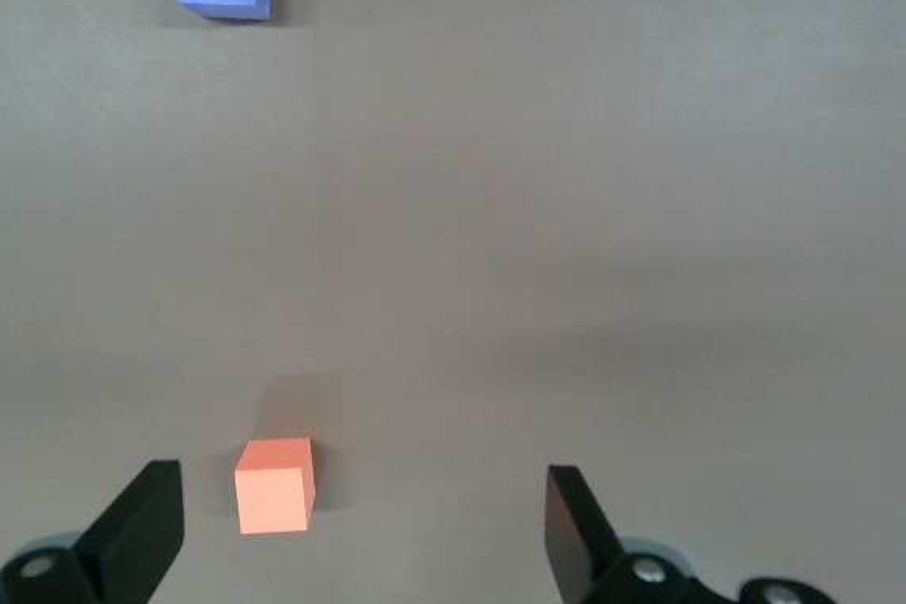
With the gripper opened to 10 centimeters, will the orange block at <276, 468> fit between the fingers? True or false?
true
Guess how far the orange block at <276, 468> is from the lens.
0.554 meters.
